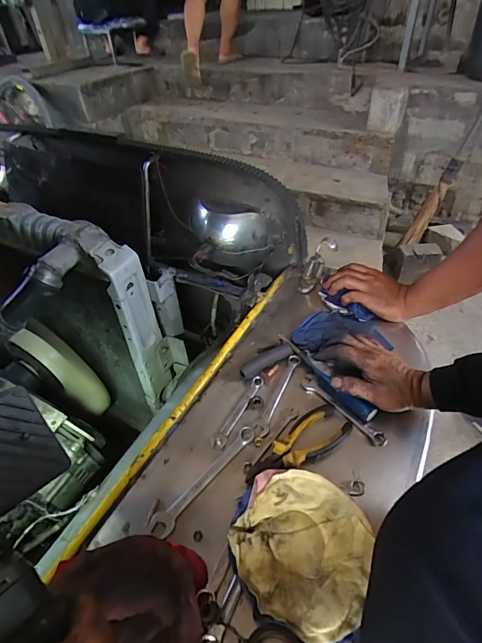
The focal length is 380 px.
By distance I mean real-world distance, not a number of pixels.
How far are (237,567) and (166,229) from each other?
720 millimetres

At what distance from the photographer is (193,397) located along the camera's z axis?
0.57 metres

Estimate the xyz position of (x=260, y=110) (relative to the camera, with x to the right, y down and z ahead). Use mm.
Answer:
(136, -1451, 2587)

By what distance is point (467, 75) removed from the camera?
195.5 cm

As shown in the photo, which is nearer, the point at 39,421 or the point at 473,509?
the point at 473,509

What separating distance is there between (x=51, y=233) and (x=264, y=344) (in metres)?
0.45

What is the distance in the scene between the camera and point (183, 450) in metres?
0.51

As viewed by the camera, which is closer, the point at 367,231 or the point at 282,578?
the point at 282,578

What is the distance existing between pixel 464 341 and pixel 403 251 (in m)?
0.52

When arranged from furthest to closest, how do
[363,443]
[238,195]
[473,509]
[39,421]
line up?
[238,195], [363,443], [39,421], [473,509]

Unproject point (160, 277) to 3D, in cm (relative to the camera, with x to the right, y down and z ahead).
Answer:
(-17.2, -9.4, 80.8)

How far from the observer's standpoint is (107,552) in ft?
1.37

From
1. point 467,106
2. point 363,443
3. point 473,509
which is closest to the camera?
point 473,509

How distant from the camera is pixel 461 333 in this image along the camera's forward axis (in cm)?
174.9

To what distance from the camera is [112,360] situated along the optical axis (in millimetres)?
930

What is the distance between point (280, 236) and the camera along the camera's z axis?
75.9cm

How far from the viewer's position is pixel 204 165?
28.27 inches

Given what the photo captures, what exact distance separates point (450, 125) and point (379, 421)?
2.06 metres

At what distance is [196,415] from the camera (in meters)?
0.55

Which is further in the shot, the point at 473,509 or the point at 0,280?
the point at 0,280

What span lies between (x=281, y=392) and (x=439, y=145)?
2.13 meters

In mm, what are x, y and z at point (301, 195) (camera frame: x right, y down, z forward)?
(340, -704, 2111)

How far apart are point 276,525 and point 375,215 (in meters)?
1.88
